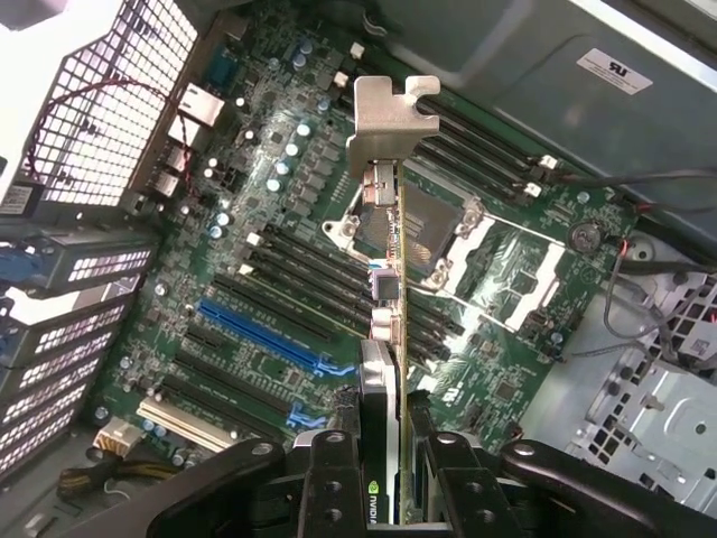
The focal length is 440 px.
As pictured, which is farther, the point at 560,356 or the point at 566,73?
the point at 560,356

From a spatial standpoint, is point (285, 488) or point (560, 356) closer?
point (285, 488)

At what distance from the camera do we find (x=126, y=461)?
29.2 centimetres

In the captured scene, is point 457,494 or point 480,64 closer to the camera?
point 457,494

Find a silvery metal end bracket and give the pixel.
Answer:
(387, 118)

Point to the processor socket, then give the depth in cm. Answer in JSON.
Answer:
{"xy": [431, 235], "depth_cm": 30.4}

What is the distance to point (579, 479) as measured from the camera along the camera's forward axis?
0.094 metres

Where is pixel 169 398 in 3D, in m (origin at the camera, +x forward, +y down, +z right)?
(0.311, 0.088, -0.133)

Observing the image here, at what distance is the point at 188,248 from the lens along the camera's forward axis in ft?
0.991

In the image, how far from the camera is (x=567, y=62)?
20.4 cm

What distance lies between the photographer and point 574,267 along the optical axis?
31.2 cm

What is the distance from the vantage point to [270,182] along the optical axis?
29.4 cm

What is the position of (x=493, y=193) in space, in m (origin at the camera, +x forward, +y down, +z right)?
(0.302, -0.056, 0.093)

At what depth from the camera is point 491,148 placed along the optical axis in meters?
0.298

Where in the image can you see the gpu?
(387, 291)

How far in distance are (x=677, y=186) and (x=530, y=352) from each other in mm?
139

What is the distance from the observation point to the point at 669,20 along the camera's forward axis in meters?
0.152

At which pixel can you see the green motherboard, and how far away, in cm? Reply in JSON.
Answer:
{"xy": [224, 269], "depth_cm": 30.4}

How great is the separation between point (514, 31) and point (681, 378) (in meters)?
0.202

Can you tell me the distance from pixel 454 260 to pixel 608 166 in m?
0.116

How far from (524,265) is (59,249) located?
27.6cm
